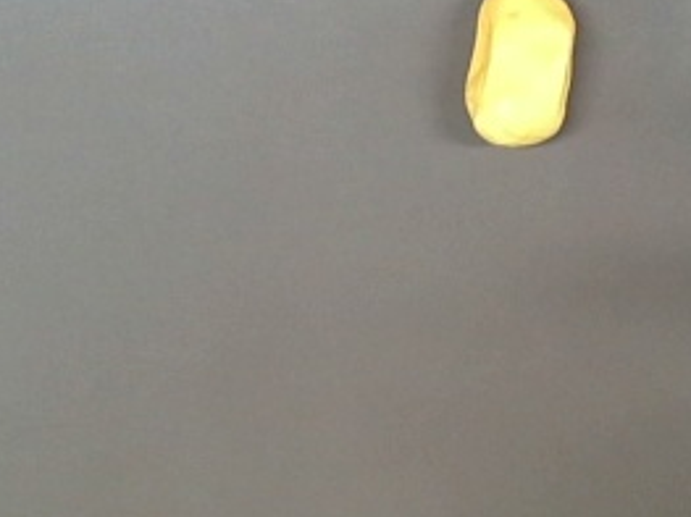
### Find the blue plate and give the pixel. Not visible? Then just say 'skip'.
skip

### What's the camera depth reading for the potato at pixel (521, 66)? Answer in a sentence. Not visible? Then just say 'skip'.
It's roughly 548 mm from the lens.

